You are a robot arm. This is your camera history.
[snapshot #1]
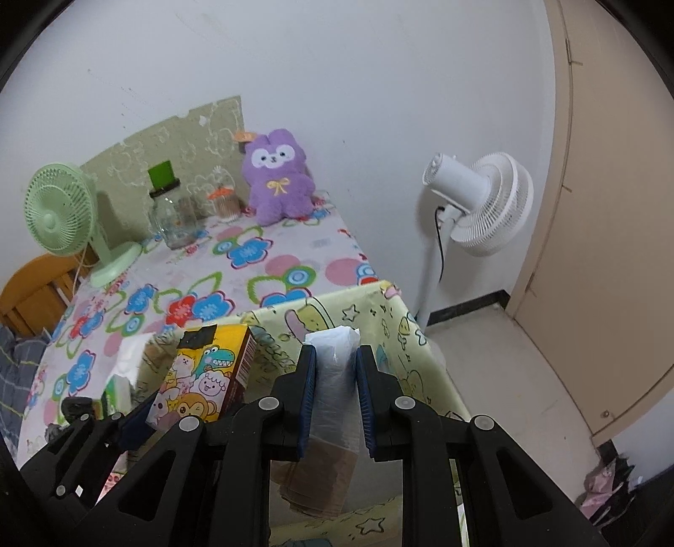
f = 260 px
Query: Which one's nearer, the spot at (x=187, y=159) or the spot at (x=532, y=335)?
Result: The spot at (x=187, y=159) is nearer.
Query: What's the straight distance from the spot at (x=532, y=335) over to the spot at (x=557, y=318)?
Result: That's roughly 0.207 meters.
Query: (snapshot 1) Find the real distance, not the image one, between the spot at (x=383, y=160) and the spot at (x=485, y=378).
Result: Close to 0.936 meters.
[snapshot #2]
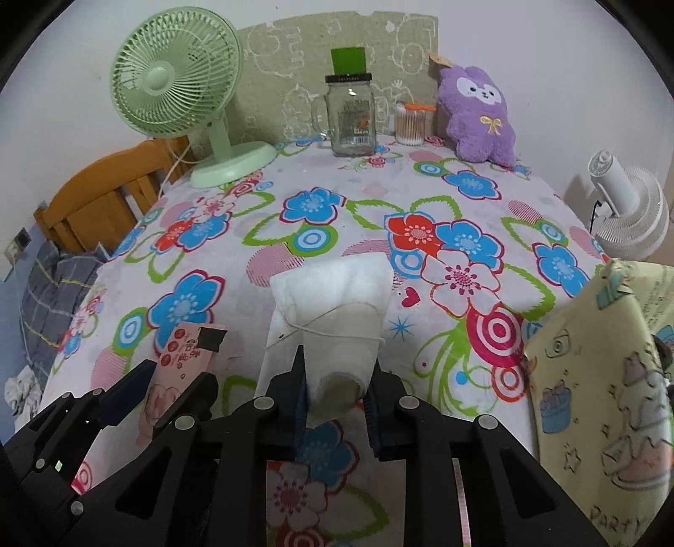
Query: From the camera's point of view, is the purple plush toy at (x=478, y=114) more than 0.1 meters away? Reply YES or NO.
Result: YES.
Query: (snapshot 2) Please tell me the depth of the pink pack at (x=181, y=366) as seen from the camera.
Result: Estimated at 0.129 meters.
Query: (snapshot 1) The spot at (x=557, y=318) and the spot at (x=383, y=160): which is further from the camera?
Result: The spot at (x=557, y=318) is farther.
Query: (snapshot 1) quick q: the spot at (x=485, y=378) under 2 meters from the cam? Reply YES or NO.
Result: YES.
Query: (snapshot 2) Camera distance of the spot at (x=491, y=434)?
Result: I'd say 0.058 meters.
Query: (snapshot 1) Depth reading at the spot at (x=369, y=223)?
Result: 0.726 meters, roughly.
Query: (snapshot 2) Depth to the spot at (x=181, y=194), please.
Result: Its depth is about 0.380 meters.
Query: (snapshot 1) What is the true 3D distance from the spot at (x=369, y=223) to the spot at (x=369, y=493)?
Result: Roughly 0.677 meters in a straight line.
